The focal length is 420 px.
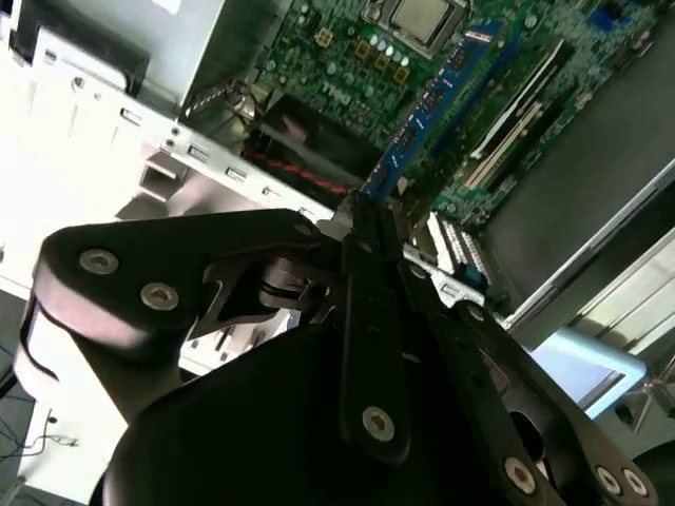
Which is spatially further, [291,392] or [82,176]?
[82,176]

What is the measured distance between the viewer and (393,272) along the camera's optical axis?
0.128 meters

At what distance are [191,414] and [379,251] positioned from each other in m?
0.075

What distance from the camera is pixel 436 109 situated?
0.534ft

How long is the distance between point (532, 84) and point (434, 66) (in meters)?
0.086

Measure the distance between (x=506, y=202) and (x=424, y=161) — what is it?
8.7cm

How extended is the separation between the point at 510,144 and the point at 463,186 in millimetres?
52

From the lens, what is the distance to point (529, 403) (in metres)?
0.101

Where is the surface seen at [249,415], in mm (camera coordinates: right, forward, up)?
(-14, 65, -26)

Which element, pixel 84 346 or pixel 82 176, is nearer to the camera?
pixel 84 346

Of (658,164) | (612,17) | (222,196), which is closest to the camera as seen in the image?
(658,164)

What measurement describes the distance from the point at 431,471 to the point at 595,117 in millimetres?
338

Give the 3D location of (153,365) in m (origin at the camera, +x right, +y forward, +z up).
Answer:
(-0.032, 0.074, -0.021)

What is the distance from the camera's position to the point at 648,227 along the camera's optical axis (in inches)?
8.91

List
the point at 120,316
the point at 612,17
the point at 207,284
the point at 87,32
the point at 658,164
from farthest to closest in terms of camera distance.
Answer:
the point at 612,17, the point at 658,164, the point at 87,32, the point at 207,284, the point at 120,316

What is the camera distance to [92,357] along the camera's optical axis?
7.0cm

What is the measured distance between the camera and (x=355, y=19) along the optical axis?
318 mm

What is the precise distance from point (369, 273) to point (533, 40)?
0.921 feet

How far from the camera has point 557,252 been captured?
264 mm

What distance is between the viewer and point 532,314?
0.856 feet

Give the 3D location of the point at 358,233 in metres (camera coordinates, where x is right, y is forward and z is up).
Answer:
(0.007, 0.130, 0.005)

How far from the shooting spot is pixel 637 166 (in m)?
0.238

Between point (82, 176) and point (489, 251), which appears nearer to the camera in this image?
point (489, 251)
